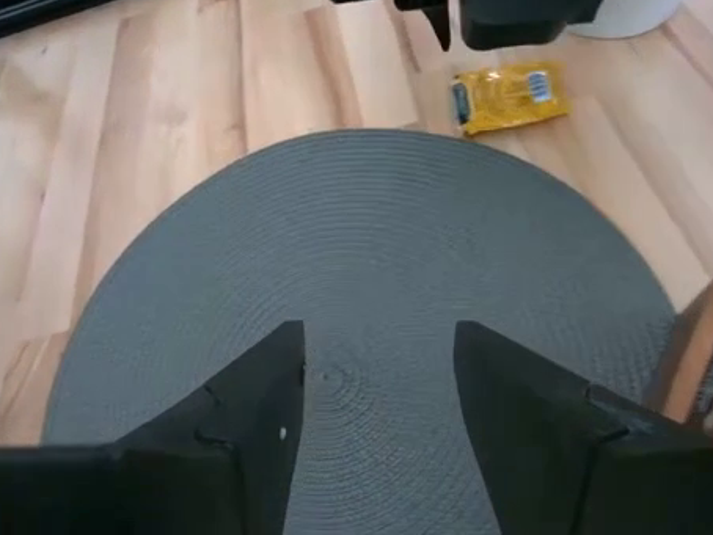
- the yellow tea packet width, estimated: 73 mm
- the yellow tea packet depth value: 357 mm
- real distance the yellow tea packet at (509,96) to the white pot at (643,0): 106 mm
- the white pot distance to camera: 340 mm
